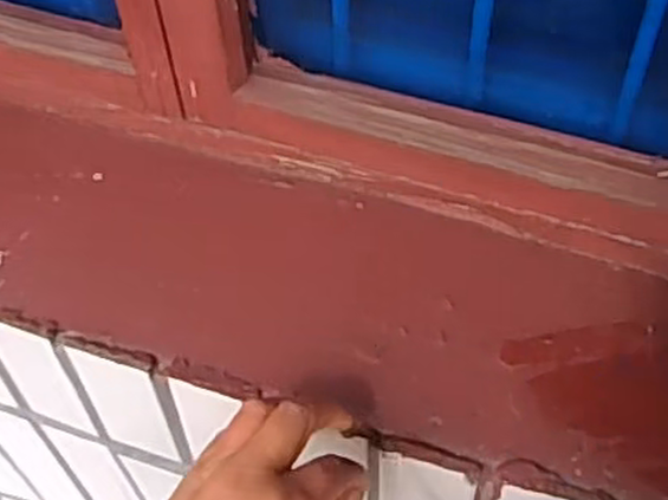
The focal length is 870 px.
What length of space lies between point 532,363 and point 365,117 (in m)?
0.191

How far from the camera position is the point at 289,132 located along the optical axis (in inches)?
23.62

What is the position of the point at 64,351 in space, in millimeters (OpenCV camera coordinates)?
(-163, 61, 563)

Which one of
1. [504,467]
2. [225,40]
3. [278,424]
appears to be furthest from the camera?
[225,40]

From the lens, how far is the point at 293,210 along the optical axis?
0.609 meters

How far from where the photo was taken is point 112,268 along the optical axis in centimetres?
59.7

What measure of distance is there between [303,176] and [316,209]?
0.086ft

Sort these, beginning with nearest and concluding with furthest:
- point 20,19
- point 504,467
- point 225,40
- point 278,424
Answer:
point 278,424
point 504,467
point 225,40
point 20,19

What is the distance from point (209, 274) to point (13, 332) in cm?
12.7

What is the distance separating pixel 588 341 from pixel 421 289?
110 mm

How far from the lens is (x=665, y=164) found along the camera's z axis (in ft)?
1.704

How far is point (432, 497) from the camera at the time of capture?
22.79 inches

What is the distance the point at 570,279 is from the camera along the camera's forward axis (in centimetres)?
56.6

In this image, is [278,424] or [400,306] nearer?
[278,424]

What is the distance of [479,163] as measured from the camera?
0.545m

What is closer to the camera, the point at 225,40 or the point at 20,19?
the point at 225,40

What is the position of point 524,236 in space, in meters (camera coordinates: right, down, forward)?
(0.130, -0.009, 0.584)

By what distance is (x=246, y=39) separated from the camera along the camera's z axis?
56.1 centimetres

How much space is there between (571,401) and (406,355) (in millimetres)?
103

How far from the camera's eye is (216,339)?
558 millimetres

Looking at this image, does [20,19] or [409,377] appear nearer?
[409,377]

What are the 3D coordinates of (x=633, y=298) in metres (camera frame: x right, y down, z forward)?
(0.196, 0.032, 0.557)
